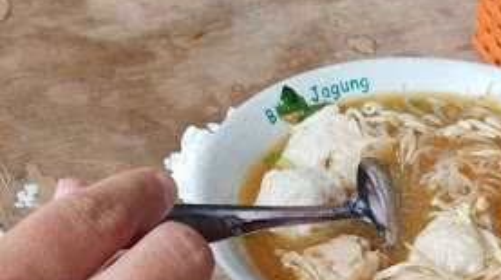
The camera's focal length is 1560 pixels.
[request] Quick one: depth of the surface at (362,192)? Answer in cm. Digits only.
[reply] 56
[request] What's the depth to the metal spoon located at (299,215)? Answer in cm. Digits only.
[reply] 52
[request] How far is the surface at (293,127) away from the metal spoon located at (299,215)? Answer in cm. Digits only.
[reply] 6
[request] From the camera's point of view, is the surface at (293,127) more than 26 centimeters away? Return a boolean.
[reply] true
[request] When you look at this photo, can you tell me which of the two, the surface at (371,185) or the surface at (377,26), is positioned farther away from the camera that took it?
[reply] surface at (377,26)
